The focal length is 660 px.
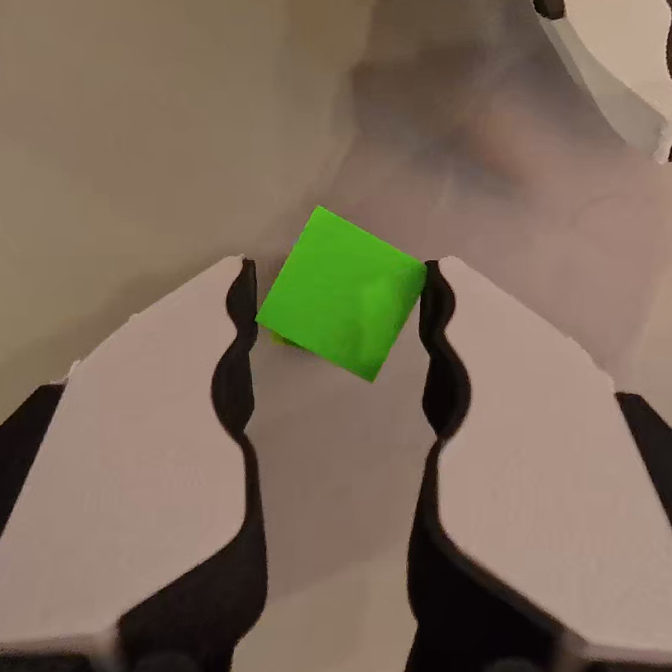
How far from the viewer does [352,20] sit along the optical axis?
0.724ft

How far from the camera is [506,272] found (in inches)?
9.00

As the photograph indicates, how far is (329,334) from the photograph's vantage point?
0.126m

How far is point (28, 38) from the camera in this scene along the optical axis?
21.4 centimetres

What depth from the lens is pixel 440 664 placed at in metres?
0.233

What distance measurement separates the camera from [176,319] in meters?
0.106

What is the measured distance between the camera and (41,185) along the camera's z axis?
8.52 inches

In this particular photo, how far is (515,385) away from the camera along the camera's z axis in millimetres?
94
